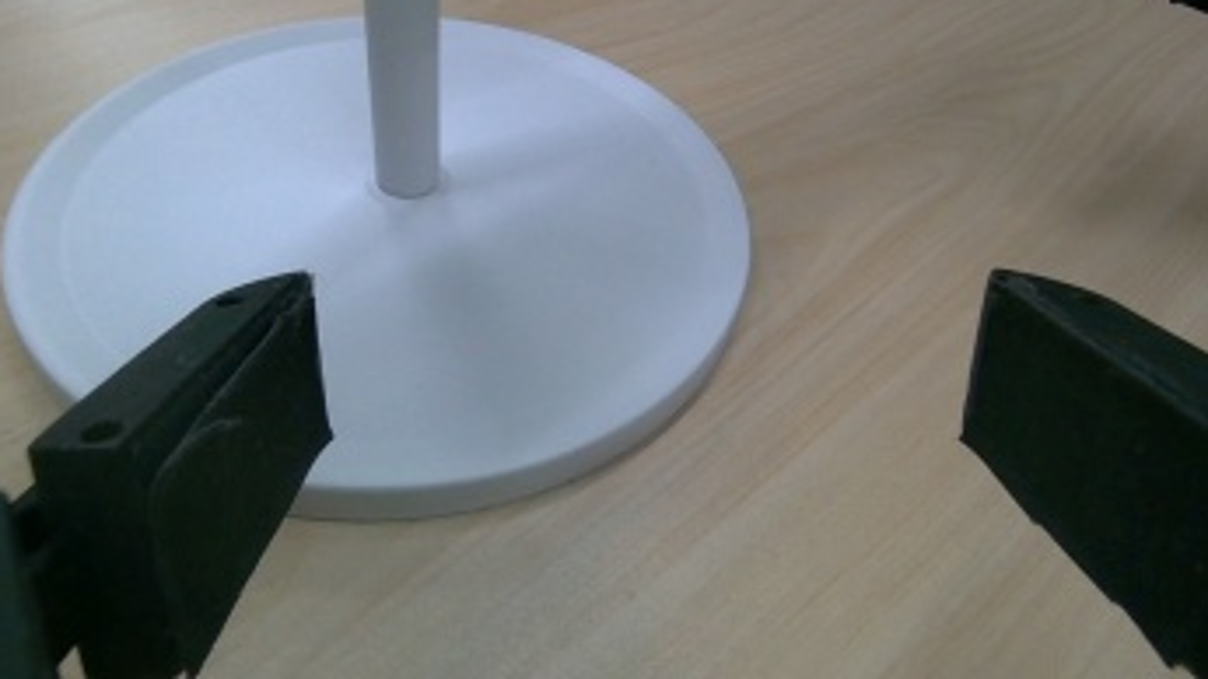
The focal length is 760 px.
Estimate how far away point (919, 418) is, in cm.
20.2
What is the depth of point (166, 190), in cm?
21.3
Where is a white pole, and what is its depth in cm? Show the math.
Pixel: (407, 68)
Edge pixels: (369, 19), (439, 19)
Apparent size = 439 - 369 = 70 px
Physical size ~ 1.7 cm
Depth = focal length * physical size / apparent size = 760 * 1.7 / 70 = 18.5 cm
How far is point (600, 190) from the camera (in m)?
0.24
